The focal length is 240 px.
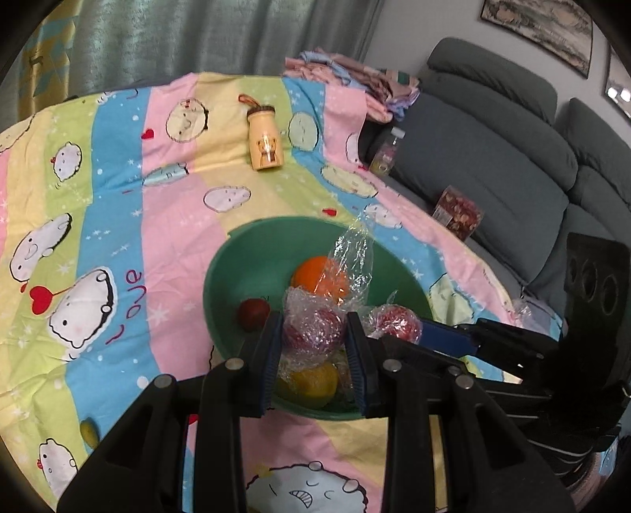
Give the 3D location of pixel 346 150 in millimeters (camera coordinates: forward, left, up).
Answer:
(671, -91, 323)

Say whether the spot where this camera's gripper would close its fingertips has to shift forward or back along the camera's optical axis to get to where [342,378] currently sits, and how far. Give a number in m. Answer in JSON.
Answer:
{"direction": "forward", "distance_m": 0.049}

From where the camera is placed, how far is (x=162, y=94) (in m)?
0.340

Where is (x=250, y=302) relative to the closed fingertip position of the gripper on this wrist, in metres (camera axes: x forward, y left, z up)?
(0.097, 0.064, -0.009)

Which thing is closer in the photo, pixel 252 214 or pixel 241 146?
pixel 252 214

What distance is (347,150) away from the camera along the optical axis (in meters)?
0.673

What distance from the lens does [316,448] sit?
15.9 cm

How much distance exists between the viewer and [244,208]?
36.8 centimetres

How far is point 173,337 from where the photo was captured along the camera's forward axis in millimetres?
198

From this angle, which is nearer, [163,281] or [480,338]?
[480,338]

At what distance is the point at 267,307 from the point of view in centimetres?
23.3

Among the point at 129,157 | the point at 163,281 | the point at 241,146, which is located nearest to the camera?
the point at 163,281

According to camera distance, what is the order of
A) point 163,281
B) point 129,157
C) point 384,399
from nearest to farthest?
point 384,399 < point 163,281 < point 129,157

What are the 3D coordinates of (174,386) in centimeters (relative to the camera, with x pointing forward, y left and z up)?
(6.3, 4.8, -4.3)

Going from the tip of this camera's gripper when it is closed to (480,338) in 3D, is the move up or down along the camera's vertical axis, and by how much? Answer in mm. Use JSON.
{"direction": "down", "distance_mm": 19}

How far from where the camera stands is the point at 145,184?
0.375m

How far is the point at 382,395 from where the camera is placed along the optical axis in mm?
70

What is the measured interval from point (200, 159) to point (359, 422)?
0.535m

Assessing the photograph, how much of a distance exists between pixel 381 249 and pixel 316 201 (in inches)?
8.59

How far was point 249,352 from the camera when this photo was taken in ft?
0.286

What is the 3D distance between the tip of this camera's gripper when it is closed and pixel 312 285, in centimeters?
11.0

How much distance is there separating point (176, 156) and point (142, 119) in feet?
0.393

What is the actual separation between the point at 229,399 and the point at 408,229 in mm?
495

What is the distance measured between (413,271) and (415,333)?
0.879 ft

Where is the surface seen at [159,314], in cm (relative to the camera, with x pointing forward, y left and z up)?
(21.3, 16.6, -6.0)

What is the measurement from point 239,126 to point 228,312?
42.8 cm

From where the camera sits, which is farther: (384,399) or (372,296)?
(372,296)
